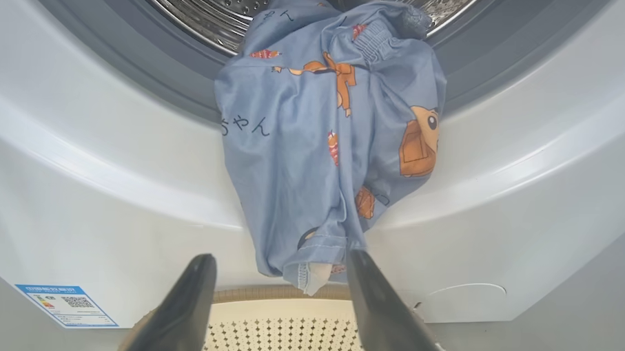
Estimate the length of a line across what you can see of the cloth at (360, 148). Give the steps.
True size ≈ 13.0 cm
Edges: (223, 139), (435, 153)
Size in the image = sqrt((435 - 223)^2 + (153 - 139)^2) = 212 px
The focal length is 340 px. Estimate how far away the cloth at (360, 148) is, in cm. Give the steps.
Distance from the camera = focal length * true size / size in the image = 340 * 13.0 / 212 = 20.8 cm
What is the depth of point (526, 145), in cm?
23.3
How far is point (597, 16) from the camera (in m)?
0.173
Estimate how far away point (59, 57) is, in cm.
19.1
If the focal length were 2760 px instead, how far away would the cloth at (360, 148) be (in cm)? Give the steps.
Distance from the camera = focal length * true size / size in the image = 2760 * 13.0 / 212 = 169.2 cm
